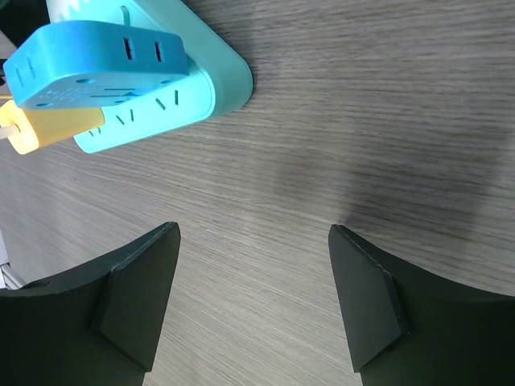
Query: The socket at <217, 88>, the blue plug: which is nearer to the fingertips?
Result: the socket
